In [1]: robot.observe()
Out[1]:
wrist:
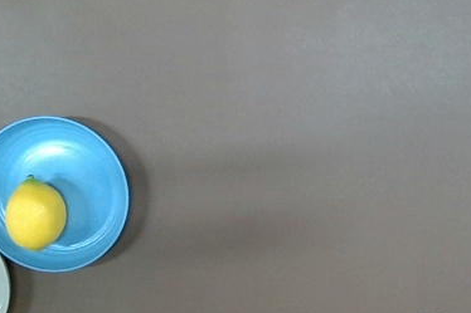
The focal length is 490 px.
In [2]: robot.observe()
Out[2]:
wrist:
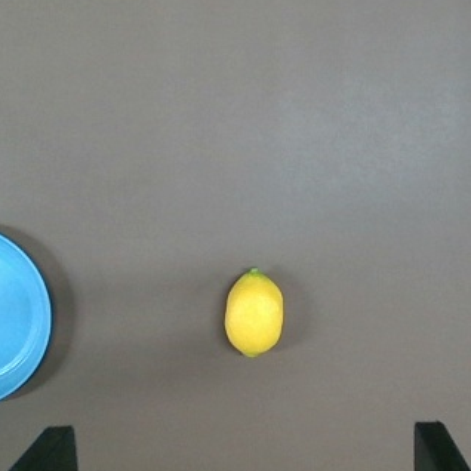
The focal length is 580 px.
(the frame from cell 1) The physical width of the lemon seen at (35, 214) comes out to 0.069 m.
